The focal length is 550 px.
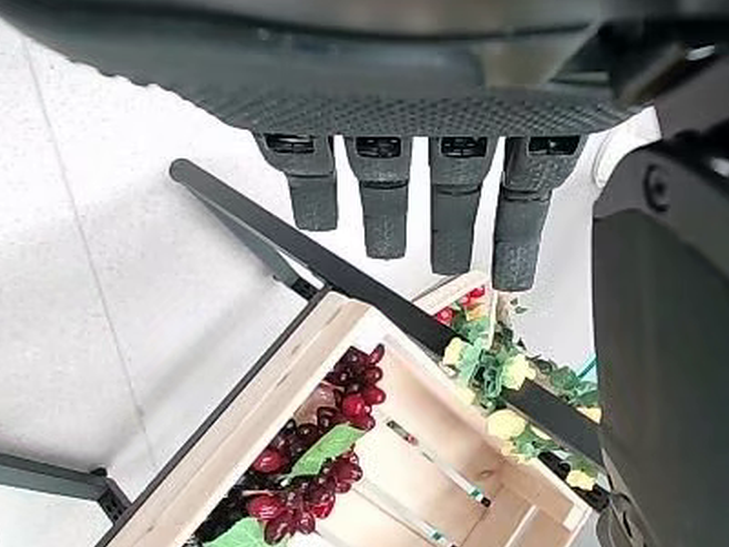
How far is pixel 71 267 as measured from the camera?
0.689 m

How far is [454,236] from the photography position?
171 millimetres

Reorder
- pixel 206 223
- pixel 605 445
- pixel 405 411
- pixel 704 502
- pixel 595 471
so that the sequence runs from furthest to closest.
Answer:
pixel 206 223, pixel 405 411, pixel 595 471, pixel 605 445, pixel 704 502

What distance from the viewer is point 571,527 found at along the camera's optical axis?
54.0 cm

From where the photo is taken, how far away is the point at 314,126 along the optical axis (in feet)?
0.293

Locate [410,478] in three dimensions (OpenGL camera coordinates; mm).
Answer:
(53, -227, -600)

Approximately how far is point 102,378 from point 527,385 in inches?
23.45

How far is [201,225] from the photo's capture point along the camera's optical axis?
791 millimetres

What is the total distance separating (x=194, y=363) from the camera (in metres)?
0.895

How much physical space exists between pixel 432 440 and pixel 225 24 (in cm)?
61.3

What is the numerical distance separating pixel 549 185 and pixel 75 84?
612mm

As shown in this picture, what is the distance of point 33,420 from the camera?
738mm

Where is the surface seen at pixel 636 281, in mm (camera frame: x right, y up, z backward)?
(35, -1, -69)

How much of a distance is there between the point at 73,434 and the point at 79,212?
32.6cm

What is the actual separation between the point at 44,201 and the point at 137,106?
14.5 cm

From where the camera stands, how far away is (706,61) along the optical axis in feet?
0.177

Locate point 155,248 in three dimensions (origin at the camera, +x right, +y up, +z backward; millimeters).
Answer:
(-270, 32, -757)

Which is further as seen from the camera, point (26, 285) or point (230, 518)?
point (26, 285)

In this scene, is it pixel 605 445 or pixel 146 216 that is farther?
pixel 146 216

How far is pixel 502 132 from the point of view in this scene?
0.286ft

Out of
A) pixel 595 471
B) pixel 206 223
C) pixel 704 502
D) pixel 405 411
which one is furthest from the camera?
pixel 206 223

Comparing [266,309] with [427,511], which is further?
[266,309]

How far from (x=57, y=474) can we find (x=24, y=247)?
0.325 metres
